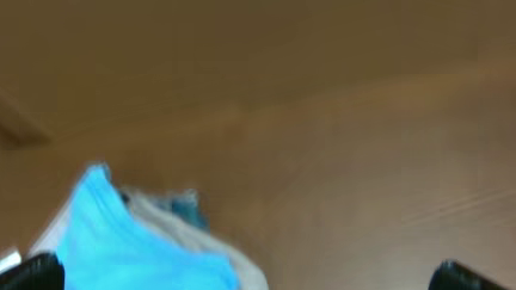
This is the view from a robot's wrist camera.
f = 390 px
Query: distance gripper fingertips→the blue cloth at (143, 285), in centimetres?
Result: approximately 36.0 cm
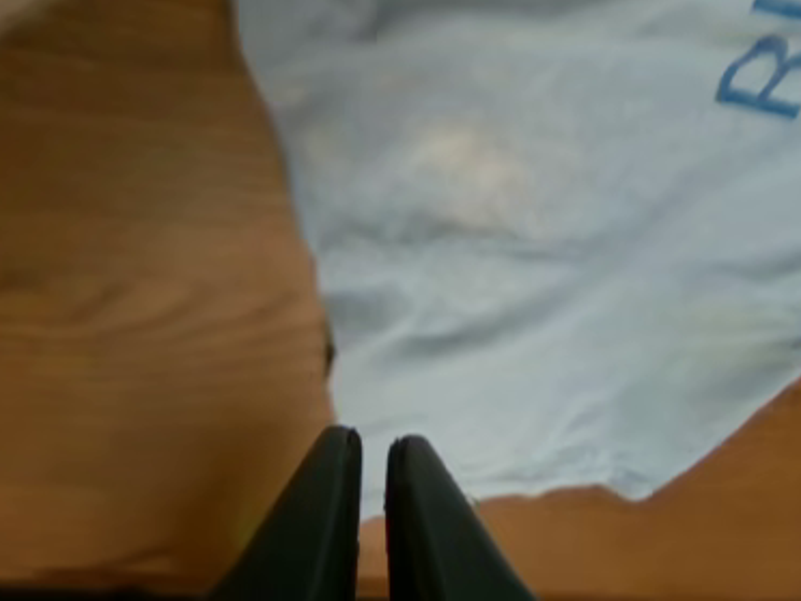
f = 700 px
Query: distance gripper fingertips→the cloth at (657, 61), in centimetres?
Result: approximately 16.9 cm
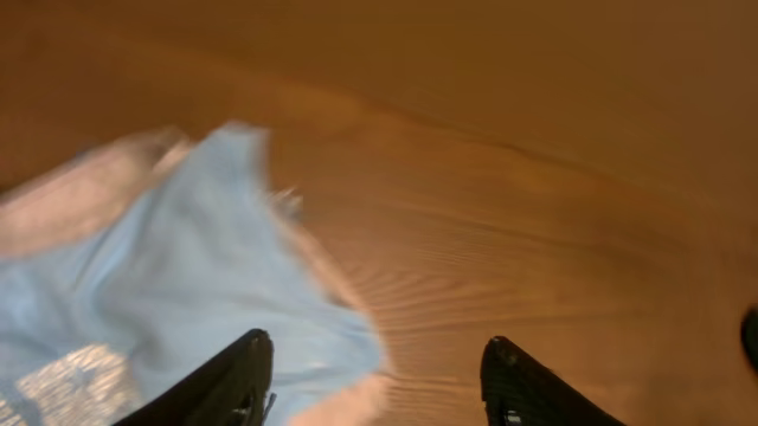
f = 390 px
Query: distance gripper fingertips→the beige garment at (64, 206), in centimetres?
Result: approximately 27.4 cm
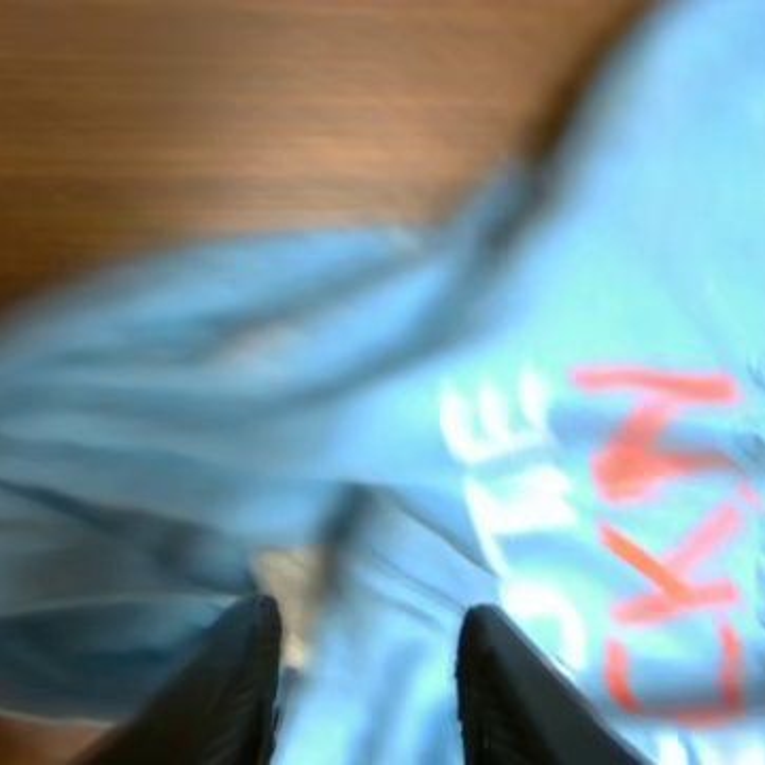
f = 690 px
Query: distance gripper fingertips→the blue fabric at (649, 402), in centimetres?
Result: approximately 16.3 cm
